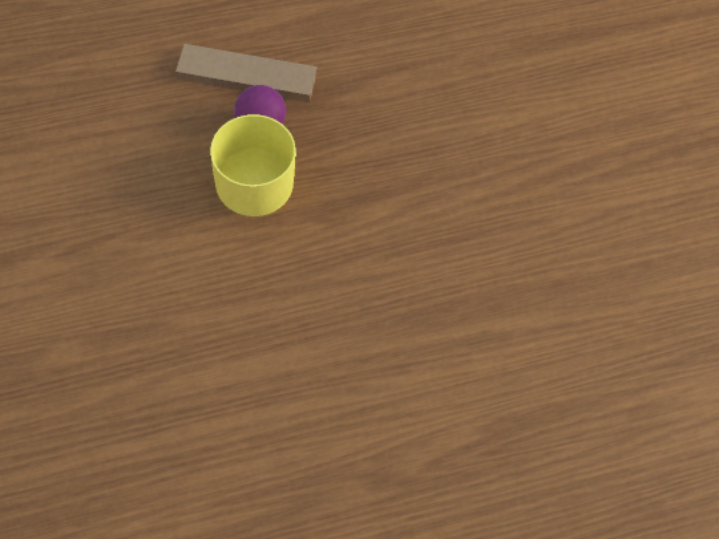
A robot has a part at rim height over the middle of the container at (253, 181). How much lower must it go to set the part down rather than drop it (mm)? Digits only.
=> 41
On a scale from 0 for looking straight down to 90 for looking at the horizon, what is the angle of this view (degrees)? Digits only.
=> 27
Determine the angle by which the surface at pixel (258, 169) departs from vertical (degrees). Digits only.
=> 90
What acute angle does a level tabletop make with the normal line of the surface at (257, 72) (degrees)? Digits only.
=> 90
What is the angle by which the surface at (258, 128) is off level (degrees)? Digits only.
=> 89
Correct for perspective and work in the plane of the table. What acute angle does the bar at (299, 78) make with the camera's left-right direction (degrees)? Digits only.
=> 10
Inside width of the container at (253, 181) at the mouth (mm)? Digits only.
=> 59
